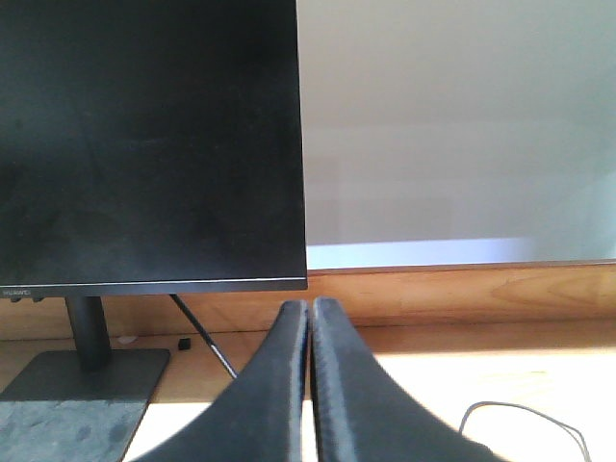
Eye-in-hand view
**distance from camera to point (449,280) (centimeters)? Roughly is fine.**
64cm

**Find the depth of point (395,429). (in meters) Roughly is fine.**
0.07m

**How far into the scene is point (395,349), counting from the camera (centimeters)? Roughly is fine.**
61cm

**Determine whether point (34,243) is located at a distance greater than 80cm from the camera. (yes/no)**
No

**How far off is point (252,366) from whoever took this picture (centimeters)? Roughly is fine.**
8cm

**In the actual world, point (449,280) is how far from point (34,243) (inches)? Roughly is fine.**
19in

